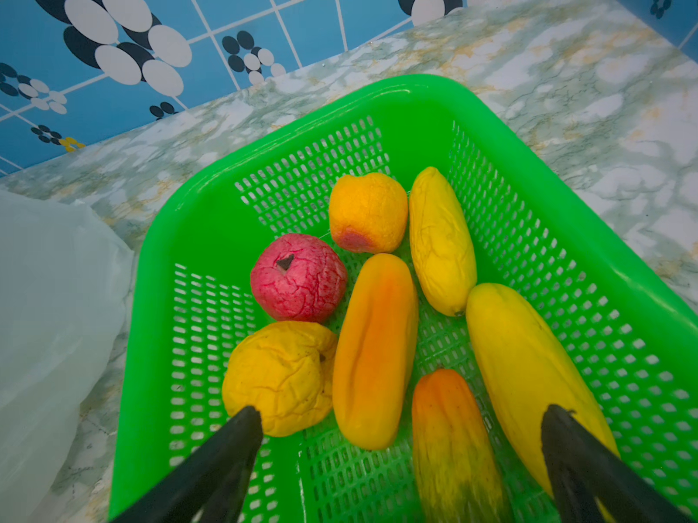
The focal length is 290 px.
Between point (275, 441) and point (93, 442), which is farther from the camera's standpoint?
point (93, 442)

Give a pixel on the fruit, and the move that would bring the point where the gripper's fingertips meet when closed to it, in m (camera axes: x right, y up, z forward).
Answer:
(376, 348), offset (0.004, -0.004, 0.093)

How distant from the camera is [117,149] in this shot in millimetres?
557

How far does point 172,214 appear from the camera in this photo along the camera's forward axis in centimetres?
25.2

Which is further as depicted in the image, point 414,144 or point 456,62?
point 456,62

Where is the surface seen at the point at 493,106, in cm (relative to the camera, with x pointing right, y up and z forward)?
(16.7, 16.8, 31.0)

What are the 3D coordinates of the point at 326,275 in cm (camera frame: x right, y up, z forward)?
(-1.4, -1.0, 22.7)

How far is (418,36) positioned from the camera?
427 millimetres

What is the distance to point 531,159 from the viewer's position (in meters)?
0.153

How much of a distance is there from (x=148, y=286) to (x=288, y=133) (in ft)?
0.470

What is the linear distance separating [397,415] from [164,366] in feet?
0.458

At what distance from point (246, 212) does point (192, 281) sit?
7.0 centimetres

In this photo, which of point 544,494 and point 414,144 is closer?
point 544,494

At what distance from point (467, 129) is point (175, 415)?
245mm

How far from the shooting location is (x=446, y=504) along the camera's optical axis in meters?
0.144

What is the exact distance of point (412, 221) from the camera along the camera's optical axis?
0.231m

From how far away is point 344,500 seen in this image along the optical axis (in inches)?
7.89

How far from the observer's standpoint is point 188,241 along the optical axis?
0.252m
